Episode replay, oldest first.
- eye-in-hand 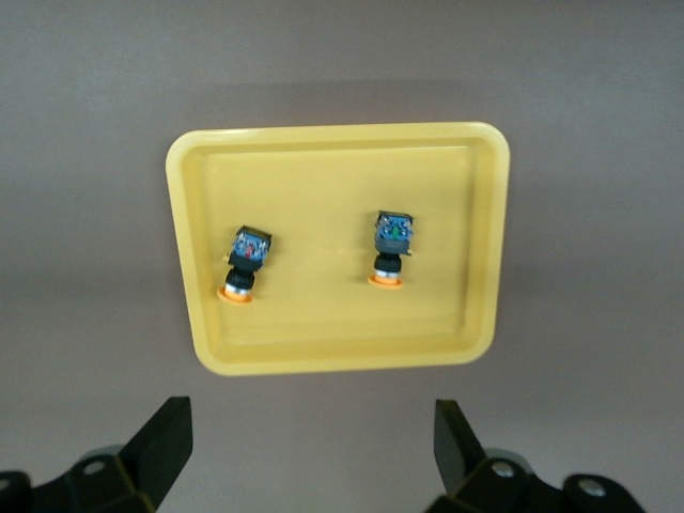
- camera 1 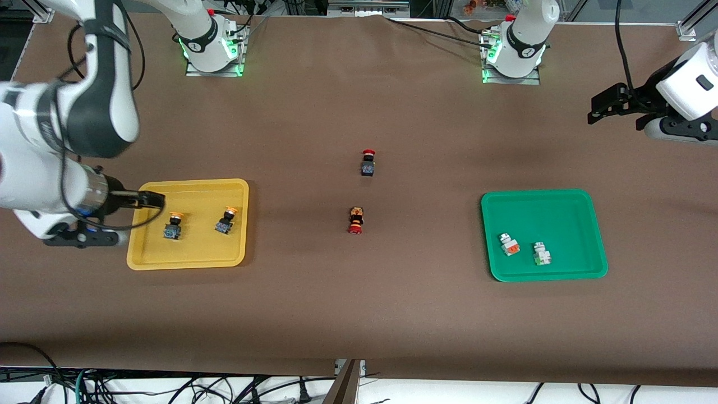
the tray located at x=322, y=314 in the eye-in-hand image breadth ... 335 mm
